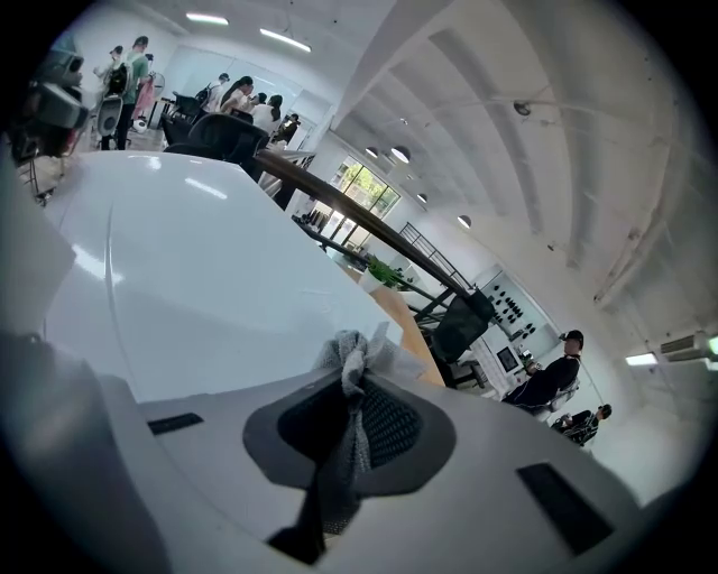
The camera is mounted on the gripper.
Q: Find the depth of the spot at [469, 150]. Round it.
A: 10ft
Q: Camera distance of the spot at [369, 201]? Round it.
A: 22ft
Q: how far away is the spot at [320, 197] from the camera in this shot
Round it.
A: 2ft
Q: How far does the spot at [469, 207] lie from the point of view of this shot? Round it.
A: 18ft
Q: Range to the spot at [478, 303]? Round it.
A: 4ft
